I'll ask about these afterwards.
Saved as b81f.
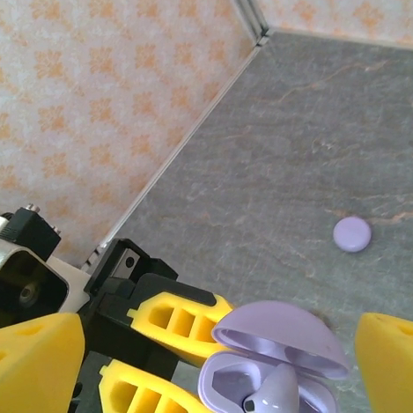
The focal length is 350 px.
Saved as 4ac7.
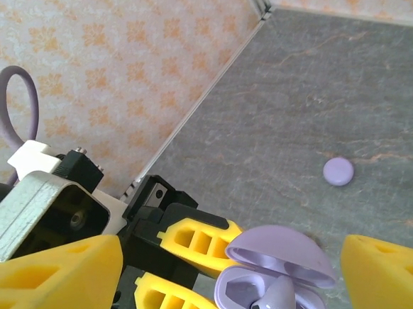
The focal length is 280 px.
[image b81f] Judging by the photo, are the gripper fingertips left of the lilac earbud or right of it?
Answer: left
